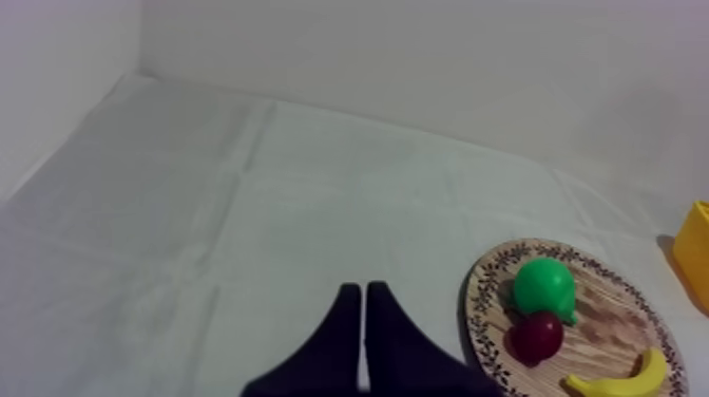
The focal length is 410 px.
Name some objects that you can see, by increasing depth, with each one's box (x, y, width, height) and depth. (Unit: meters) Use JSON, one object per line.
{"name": "green toy vegetable", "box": [514, 258, 63, 66], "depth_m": 0.370}
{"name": "round wooden plate", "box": [465, 239, 223, 158], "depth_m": 0.414}
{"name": "yellow box", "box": [673, 202, 36, 109], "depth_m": 0.546}

